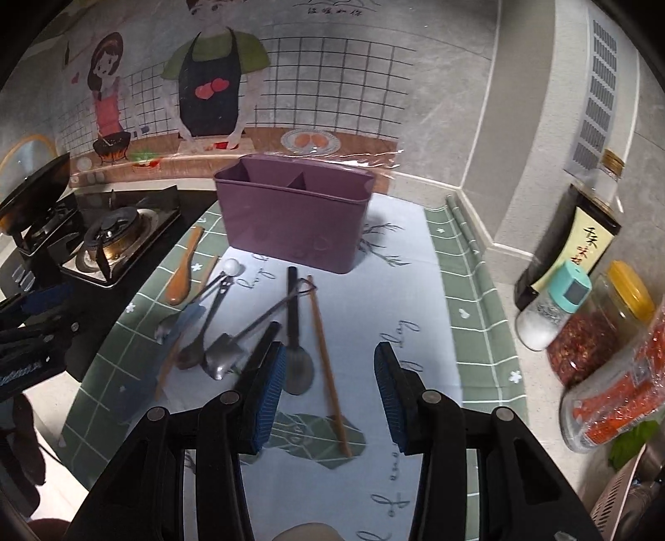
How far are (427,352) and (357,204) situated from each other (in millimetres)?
168

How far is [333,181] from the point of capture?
30.9 centimetres

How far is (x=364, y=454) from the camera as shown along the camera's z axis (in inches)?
6.77

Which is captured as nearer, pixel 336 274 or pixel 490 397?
pixel 490 397

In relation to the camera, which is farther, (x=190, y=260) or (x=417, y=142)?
(x=417, y=142)

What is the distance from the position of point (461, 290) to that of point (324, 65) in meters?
0.440

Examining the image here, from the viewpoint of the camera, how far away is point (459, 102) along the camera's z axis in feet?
1.110

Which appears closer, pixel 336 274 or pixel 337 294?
pixel 337 294

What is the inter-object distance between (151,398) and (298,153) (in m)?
0.478

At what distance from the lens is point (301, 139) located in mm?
444

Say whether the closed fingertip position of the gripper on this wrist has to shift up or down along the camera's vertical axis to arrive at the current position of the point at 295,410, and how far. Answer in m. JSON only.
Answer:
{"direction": "down", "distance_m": 0.071}

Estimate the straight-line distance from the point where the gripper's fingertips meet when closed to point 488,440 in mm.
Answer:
87

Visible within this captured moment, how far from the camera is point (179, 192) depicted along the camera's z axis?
0.448 meters

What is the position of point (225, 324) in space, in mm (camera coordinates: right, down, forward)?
(-111, 43, 250)

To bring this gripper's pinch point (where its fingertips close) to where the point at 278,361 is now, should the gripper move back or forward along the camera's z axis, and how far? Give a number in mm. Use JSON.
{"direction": "back", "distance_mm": 28}

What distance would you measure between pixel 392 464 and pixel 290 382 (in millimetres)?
115

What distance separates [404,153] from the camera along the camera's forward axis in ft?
1.423

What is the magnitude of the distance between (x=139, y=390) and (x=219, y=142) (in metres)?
0.501

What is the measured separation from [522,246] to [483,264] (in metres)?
0.082

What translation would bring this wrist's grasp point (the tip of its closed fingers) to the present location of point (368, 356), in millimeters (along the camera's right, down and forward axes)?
(35, 35, 112)

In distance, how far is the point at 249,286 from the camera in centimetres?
29.1

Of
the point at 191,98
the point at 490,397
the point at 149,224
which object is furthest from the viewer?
the point at 191,98

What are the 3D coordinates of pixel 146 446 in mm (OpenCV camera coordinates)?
(-55, 48, 49)

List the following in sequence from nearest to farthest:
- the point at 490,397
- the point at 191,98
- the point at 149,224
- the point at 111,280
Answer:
the point at 490,397 → the point at 111,280 → the point at 149,224 → the point at 191,98

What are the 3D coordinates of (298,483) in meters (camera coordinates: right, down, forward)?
(-0.025, 0.154, 0.151)

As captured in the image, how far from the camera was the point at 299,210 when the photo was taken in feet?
0.874

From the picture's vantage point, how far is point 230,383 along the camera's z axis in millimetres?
206
